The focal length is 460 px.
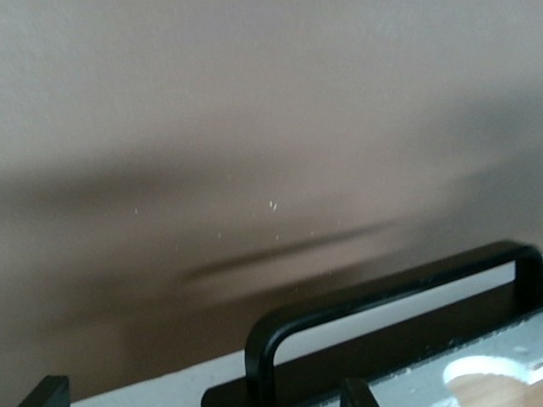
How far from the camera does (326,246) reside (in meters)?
0.384

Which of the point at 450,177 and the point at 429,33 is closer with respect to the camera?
the point at 429,33

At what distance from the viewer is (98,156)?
28.3 cm

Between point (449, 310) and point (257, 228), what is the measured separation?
151 millimetres

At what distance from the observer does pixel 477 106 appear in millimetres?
439

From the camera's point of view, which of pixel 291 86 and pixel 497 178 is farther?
pixel 497 178

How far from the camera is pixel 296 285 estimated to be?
377mm

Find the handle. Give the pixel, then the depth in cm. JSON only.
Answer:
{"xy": [398, 287], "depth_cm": 21.9}

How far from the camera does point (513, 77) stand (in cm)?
45.6

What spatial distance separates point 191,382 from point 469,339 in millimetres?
133

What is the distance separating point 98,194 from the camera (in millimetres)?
287

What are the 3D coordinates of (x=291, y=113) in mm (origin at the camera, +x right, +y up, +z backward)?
(14, 67, -345)

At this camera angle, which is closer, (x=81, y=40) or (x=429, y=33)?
(x=81, y=40)

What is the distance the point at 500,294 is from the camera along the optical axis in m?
0.256

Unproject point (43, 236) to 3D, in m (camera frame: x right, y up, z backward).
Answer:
(-0.142, -0.021, -0.275)

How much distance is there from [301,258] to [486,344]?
0.168 metres

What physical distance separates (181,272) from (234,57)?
154 mm

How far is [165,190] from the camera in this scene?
308 millimetres
